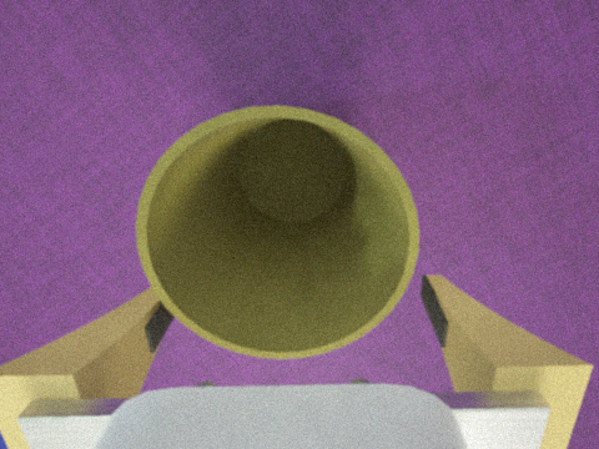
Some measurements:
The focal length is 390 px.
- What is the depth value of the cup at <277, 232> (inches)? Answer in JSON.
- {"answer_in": 7.8}
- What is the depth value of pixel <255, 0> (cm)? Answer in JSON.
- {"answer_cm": 17.0}
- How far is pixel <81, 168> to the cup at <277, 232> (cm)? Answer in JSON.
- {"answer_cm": 10.3}
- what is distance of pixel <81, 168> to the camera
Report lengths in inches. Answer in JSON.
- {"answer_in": 8.0}
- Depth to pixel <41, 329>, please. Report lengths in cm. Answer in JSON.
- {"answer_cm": 24.5}
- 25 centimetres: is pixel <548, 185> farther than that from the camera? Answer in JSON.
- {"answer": false}
